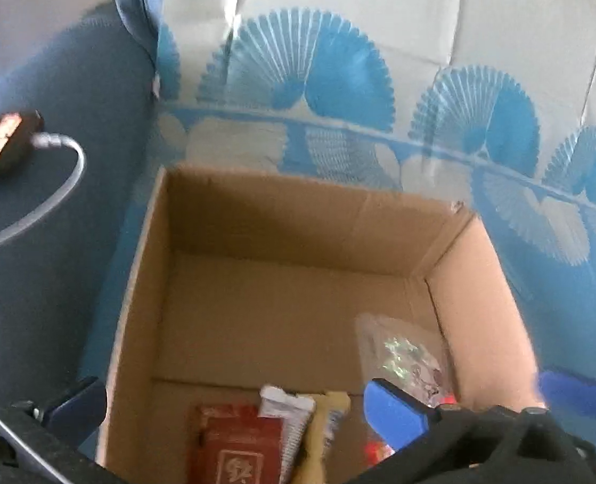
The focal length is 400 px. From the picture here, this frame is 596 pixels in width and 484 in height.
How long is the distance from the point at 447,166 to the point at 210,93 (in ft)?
1.187

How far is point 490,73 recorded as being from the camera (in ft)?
1.754

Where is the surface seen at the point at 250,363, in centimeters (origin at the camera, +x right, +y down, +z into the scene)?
(-3.8, 9.8, 31.0)

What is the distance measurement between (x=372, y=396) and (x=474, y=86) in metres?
0.572

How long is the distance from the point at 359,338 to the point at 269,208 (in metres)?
0.131

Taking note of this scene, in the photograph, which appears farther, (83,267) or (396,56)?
(396,56)

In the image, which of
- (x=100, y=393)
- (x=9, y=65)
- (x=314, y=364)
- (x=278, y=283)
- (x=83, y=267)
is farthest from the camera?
(x=9, y=65)

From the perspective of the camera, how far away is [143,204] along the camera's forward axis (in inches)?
16.88

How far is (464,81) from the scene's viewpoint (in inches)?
21.22

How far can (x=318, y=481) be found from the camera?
23.1 centimetres

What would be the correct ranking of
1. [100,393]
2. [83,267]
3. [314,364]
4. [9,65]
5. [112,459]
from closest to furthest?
[100,393] < [112,459] < [83,267] < [314,364] < [9,65]

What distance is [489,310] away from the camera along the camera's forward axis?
1.024 feet

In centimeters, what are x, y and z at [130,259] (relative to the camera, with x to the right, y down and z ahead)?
(-16.6, 1.6, 37.2)

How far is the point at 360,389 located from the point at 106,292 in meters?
0.247

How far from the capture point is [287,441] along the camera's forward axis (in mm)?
254

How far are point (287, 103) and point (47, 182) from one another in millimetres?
364

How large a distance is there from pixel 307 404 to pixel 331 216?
160 mm

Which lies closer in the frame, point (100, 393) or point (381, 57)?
point (100, 393)

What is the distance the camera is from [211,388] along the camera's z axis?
0.944 ft

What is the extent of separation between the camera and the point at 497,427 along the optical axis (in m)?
0.083

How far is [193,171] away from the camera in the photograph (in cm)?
30.3

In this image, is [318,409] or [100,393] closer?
[100,393]

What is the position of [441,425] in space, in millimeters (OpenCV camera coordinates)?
(36, 43, 84)
